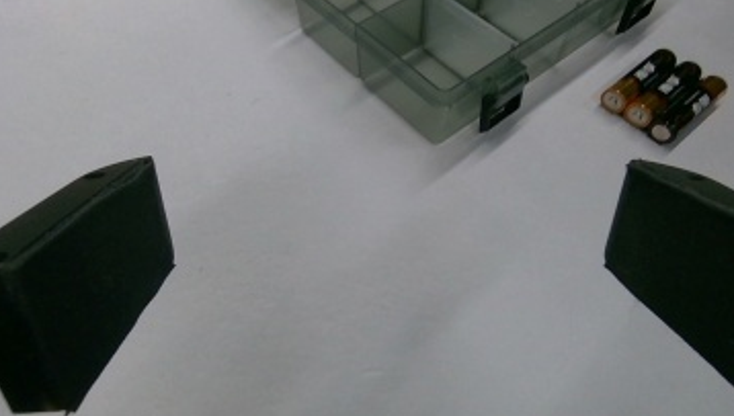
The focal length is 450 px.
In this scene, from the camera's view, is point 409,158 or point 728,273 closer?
point 728,273

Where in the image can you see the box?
(441, 50)

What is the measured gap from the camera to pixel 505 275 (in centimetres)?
19.8

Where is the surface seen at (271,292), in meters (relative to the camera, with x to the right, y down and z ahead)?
(-0.042, 0.037, 0.197)

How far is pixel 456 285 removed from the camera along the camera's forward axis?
0.196m

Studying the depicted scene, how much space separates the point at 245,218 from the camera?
0.709 feet

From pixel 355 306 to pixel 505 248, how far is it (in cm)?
7.4

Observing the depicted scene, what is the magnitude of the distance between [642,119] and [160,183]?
0.252 metres

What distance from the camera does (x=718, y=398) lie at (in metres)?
0.171

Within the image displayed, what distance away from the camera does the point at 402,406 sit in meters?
0.171

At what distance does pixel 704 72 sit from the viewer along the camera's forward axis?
0.258 m

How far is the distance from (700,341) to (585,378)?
0.381ft

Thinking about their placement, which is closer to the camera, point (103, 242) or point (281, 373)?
point (103, 242)

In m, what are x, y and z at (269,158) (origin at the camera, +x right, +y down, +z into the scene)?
(-0.051, -0.026, 0.235)

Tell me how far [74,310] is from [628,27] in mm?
308

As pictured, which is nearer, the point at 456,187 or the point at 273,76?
the point at 456,187

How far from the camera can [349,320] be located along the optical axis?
18.9 cm

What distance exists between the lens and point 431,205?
0.217m
